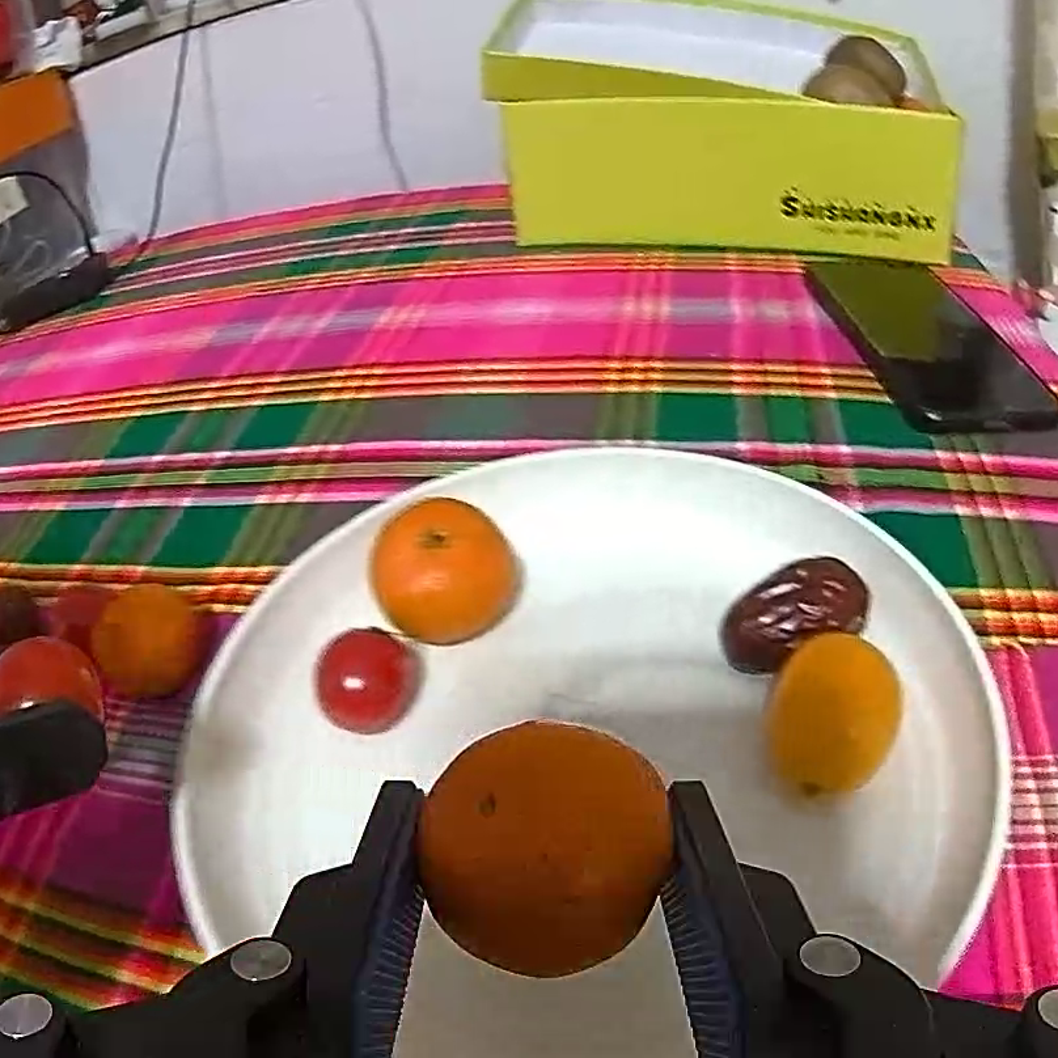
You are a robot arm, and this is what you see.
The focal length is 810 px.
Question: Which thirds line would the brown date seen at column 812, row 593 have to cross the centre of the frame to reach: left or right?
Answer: Left.

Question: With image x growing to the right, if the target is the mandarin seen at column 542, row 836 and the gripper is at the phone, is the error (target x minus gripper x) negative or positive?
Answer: Negative.

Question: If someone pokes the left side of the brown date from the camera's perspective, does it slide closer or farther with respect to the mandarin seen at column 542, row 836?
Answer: Farther.

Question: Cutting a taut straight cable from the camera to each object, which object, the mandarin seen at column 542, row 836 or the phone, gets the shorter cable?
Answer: The mandarin.

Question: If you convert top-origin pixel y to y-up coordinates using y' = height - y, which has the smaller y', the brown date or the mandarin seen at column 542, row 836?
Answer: The mandarin.

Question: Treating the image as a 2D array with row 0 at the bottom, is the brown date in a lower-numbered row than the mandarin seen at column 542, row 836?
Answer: No.

